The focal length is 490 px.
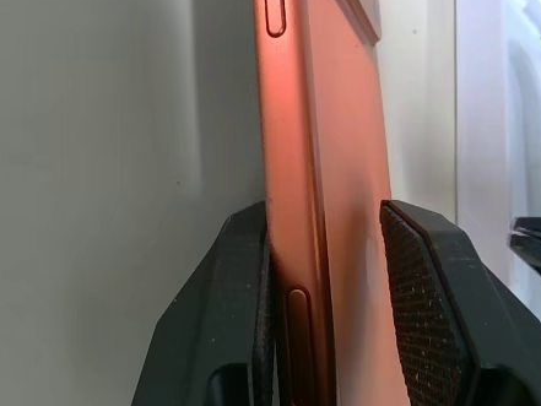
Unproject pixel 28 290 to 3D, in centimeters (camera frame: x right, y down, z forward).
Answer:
(-3.9, 1.4, 8.0)

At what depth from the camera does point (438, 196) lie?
0.588 ft

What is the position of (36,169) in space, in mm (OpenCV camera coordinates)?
(-39, -6, 82)

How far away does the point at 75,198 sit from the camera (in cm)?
8.5

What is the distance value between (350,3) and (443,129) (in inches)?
3.68

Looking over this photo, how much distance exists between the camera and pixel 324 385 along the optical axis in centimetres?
7.3

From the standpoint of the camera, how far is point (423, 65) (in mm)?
181

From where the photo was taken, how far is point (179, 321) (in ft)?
0.212

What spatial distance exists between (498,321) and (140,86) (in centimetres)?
7.4

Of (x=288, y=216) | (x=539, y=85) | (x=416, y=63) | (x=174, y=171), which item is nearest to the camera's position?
(x=288, y=216)

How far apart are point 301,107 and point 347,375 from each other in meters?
0.044

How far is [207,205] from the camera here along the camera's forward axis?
10.1 centimetres

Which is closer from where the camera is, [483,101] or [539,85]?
[483,101]

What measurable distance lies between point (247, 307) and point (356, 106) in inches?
2.23

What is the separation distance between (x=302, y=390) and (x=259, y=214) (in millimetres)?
28

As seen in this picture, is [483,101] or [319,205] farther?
[483,101]

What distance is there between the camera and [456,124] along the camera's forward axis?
19.5cm

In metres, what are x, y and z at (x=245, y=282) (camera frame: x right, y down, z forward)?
(-0.003, 0.011, 0.068)

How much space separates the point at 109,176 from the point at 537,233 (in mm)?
122

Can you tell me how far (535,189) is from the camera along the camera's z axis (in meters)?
0.234

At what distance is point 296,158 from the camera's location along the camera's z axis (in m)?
0.072

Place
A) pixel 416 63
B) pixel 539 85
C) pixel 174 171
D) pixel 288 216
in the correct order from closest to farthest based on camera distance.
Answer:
pixel 288 216
pixel 174 171
pixel 416 63
pixel 539 85

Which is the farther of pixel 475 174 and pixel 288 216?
pixel 475 174
